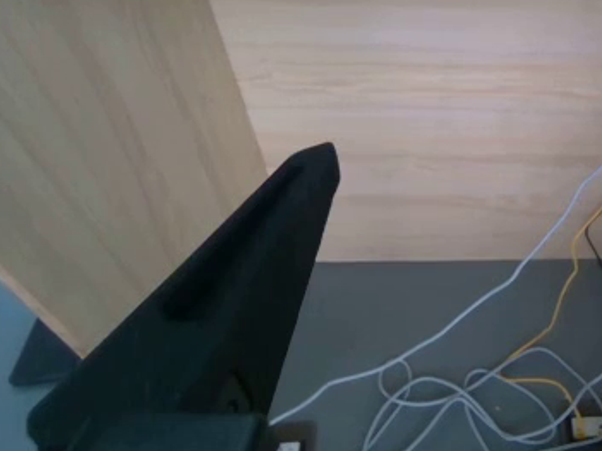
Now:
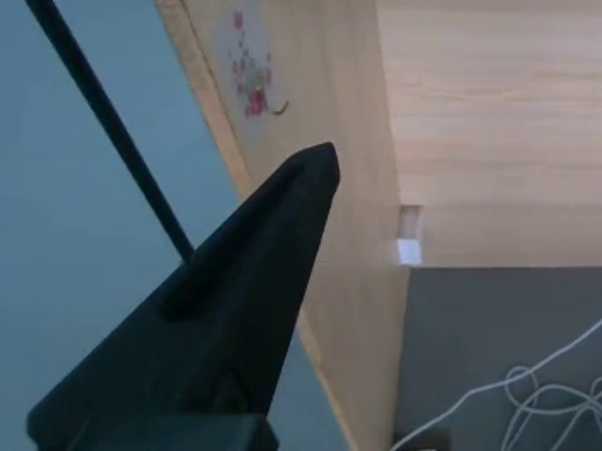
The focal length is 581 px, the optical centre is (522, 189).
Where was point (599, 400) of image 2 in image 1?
[470, 392]
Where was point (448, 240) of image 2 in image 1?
[333, 232]
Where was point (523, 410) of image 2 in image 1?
[393, 402]
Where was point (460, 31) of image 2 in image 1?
[297, 21]
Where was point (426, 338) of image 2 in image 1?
[306, 328]
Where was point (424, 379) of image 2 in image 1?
[298, 368]
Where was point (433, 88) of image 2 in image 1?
[282, 78]
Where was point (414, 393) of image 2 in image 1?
[285, 381]
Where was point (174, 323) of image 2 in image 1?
on the gripper
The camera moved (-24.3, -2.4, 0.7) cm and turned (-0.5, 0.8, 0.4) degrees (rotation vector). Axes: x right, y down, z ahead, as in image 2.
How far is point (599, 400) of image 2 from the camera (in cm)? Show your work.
In image 1: (470, 392)
Lens distortion: small
With the camera's turn undone = (470, 392) rotated by (0.5, -0.8, -0.4) degrees = (463, 387)
Parallax in x = 463 - 599 = -136 px
Pixels from centre = 463 - 522 = -59 px
Depth = (focal length * move right - pixels from centre * move ahead) / parallax = (581 * (-24.3) - (-59) * 0.7) / (-136) = (-14118.3 - (-41.3)) / (-136) = -14077 / (-136) = 103.5 cm
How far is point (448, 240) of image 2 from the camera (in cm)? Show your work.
In image 1: (333, 232)
Lens distortion: small
With the camera's turn undone = (333, 232) rotated by (0.5, -0.8, -0.4) degrees = (324, 228)
Parallax in x = 324 - 448 = -124 px
Pixels from centre = 324 - 522 = -198 px
Depth = (focal length * move right - pixels from centre * move ahead) / parallax = (581 * (-24.3) - (-198) * 0.7) / (-124) = (-14118.3 - (-138.6)) / (-124) = -13979.7 / (-124) = 112.7 cm
